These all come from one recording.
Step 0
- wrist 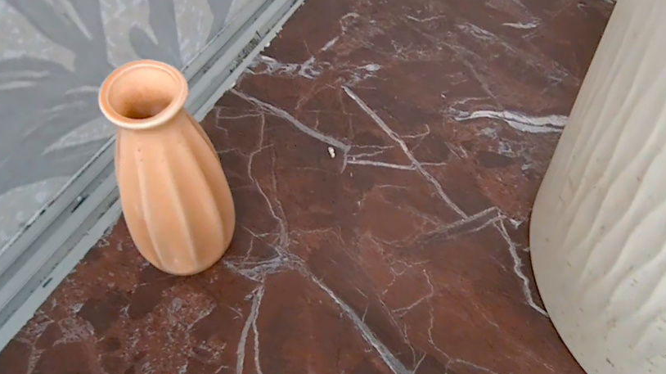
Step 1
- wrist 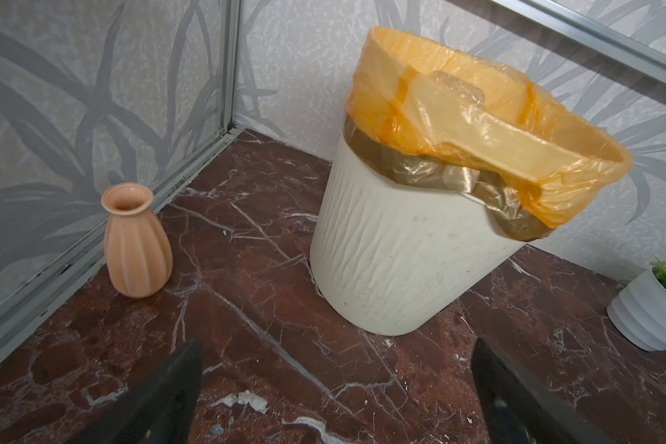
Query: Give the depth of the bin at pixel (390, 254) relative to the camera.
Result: 275 millimetres.
